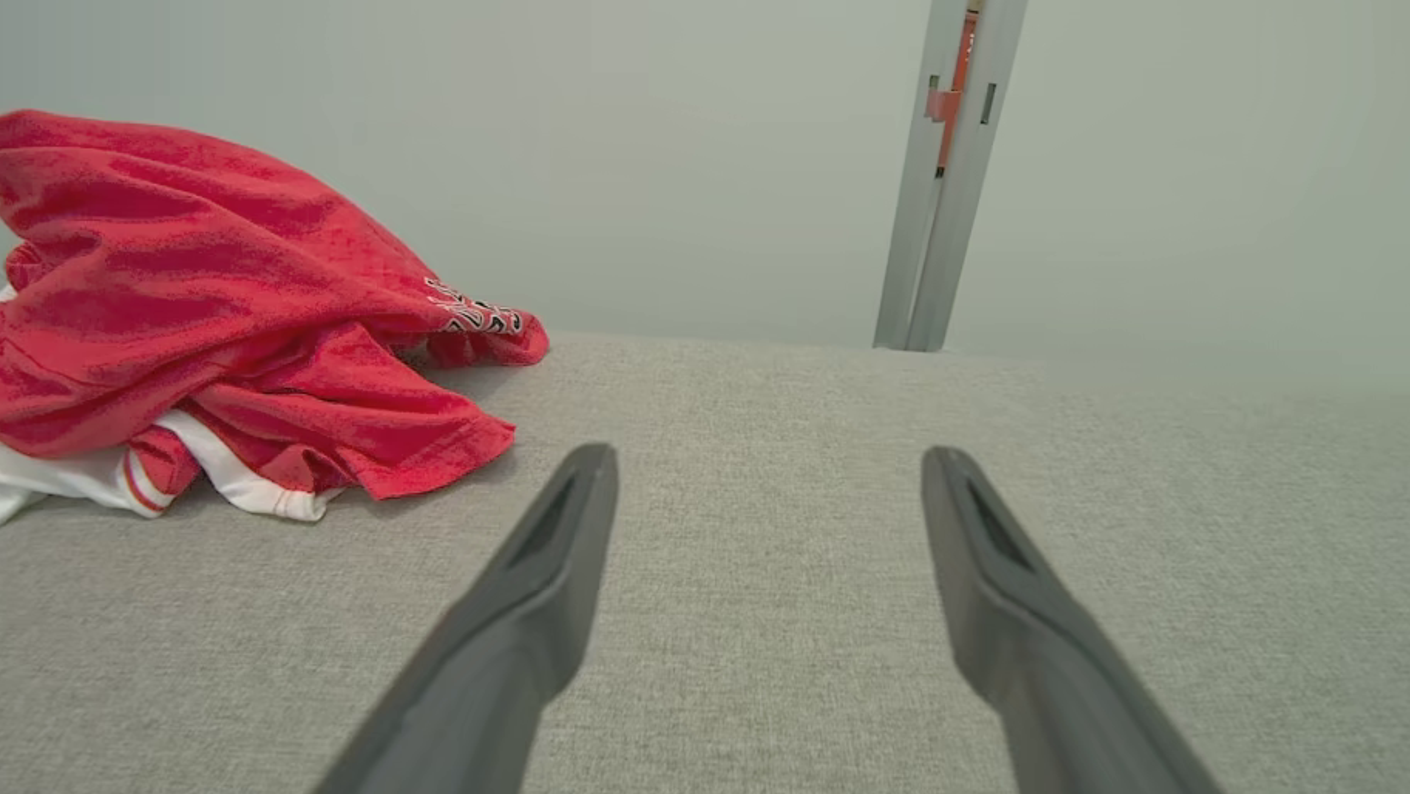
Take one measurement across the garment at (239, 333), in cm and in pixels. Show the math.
Physical size ≈ 14.4 cm
Endpoints: (220, 493), (262, 154)
Size in pixels = √((262 − 220)² + (493 − 154)²) = 342 px
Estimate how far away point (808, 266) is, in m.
0.741
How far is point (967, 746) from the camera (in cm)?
22.4
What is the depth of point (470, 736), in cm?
6.7
